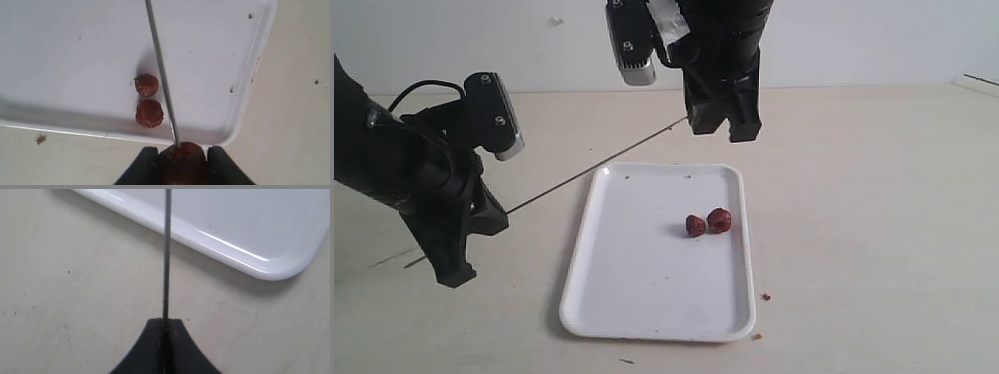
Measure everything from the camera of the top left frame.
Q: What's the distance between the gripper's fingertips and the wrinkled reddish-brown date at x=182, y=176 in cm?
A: Approximately 1.0 cm.
